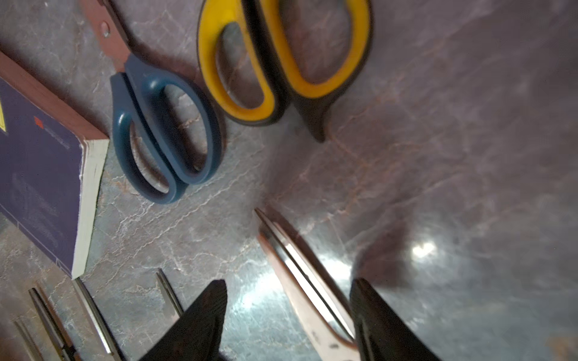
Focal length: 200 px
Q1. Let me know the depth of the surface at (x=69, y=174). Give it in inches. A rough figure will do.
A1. 5 in.

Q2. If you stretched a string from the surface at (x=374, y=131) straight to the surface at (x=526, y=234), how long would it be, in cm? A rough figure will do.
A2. 6 cm.

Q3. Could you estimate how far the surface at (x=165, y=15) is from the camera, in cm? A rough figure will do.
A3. 10 cm.

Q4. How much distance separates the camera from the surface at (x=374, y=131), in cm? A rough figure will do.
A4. 8 cm.

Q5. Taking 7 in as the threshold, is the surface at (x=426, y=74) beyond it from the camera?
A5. No.

